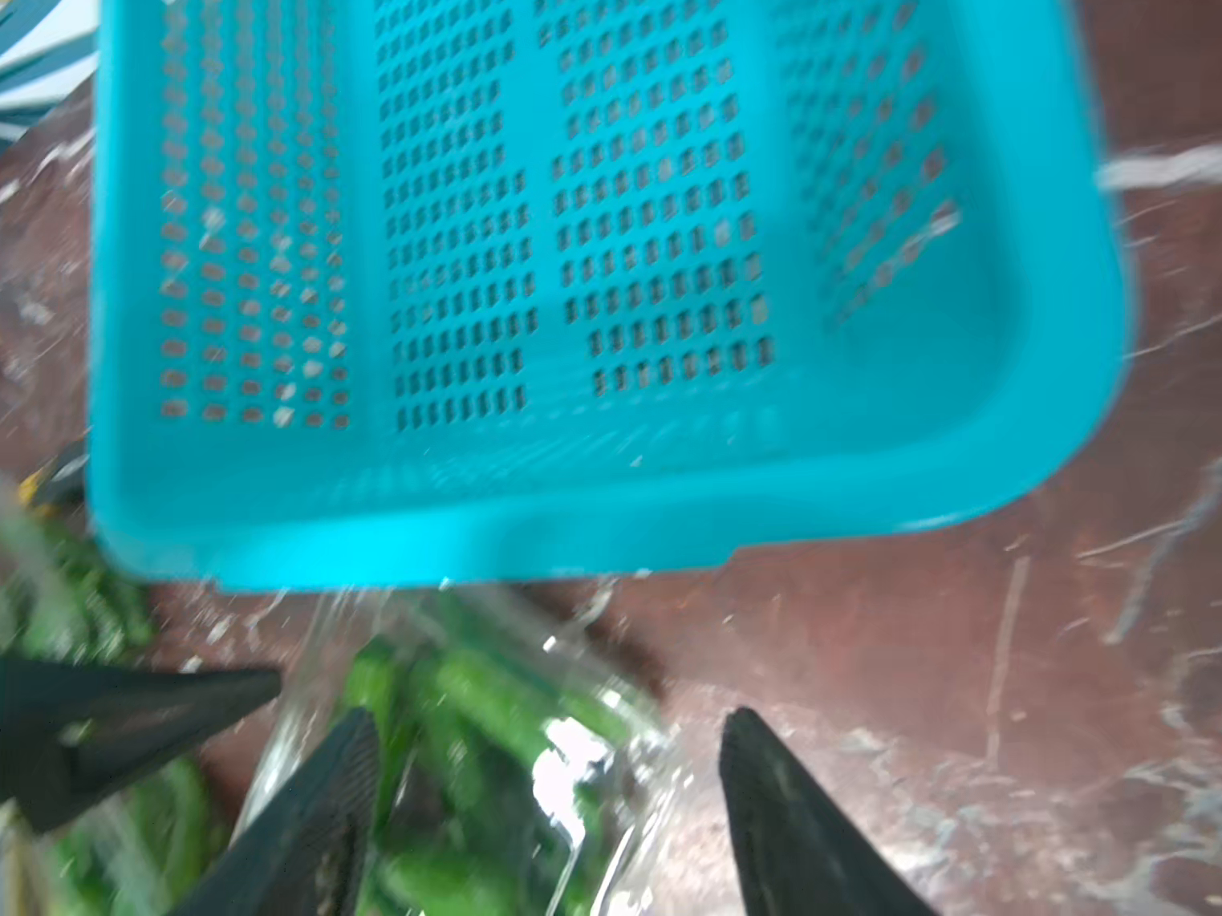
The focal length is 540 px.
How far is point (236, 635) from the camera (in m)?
0.294
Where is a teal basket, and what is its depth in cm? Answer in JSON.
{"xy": [598, 262], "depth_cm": 22.5}
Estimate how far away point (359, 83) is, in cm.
28.1
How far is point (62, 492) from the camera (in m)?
0.338
